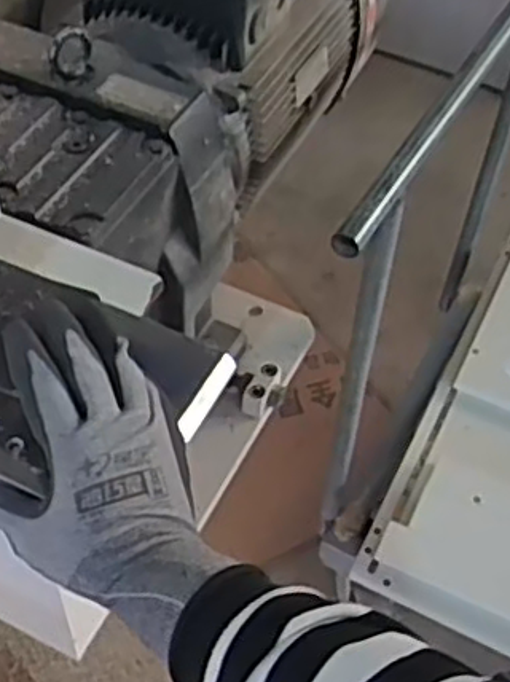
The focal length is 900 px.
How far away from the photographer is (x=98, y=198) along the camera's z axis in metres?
0.647

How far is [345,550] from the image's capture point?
1.217m

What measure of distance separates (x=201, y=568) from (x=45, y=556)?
3.39 inches

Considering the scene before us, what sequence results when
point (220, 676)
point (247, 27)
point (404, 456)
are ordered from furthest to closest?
1. point (404, 456)
2. point (247, 27)
3. point (220, 676)

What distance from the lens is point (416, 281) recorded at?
1588 mm

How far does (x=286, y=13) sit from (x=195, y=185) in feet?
0.816

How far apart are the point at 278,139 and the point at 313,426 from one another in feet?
2.683

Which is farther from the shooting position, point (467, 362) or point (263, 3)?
point (467, 362)

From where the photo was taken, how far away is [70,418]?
441mm

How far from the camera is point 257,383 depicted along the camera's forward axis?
88.3cm

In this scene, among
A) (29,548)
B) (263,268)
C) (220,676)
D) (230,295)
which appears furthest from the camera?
(263,268)

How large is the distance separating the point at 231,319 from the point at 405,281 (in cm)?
71.5

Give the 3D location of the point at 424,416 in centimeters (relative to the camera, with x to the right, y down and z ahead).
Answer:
(23.4, 10.5, 124.9)

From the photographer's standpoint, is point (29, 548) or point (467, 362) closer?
point (29, 548)

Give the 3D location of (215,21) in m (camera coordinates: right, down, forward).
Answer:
(-0.035, -0.283, 0.803)

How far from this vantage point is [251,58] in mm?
830

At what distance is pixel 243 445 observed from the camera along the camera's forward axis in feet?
2.894

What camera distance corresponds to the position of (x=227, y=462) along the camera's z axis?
872 mm

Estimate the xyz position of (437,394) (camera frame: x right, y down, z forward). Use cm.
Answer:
(25.9, 7.6, 128.7)

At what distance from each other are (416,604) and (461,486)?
230 millimetres

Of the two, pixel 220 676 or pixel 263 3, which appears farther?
pixel 263 3

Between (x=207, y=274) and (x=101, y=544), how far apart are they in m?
0.416

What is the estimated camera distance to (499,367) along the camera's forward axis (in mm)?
1260
